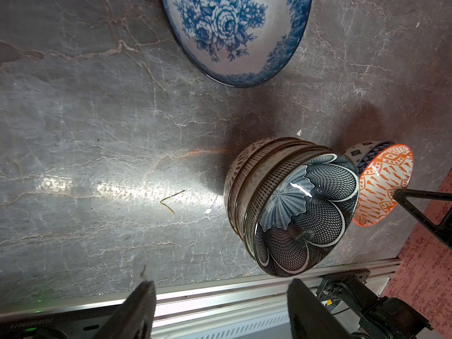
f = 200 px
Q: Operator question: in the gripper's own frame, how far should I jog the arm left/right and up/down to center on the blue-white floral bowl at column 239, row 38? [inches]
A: Shift 0.7 in right and 4.4 in up.
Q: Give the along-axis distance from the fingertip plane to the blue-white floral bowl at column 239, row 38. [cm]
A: About 15.5 cm.
